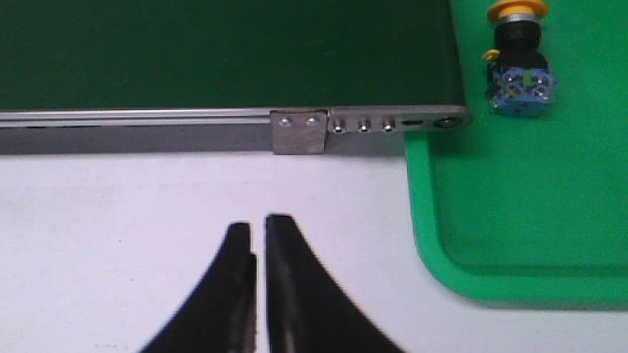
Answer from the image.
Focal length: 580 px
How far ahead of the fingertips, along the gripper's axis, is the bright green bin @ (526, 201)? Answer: Along the tool axis, the bright green bin @ (526, 201) sits beyond the tool tip by 22.3 centimetres.
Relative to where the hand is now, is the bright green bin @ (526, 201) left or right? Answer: Relative to my fingers, the bright green bin @ (526, 201) is on my right.
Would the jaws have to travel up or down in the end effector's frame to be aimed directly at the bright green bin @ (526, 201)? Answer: To aim directly at the bright green bin @ (526, 201), the end effector must shift, in its own frame, down.
